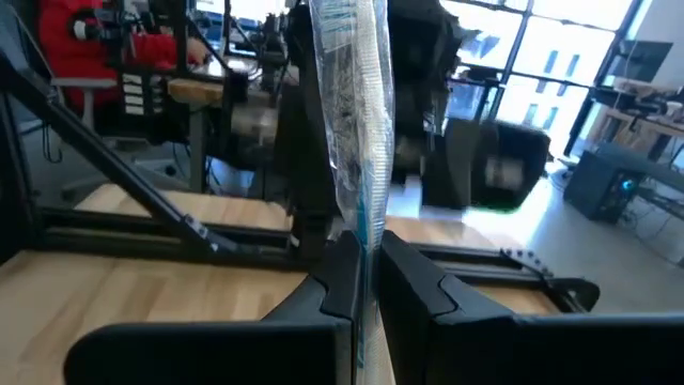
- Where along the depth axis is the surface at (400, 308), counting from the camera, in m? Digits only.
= 0.078
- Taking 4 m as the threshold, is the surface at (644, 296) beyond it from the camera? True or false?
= False
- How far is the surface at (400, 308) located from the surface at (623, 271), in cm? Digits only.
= 279.6
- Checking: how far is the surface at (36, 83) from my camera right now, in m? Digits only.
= 0.355
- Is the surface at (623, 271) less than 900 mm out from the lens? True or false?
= False
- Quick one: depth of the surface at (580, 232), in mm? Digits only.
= 2561
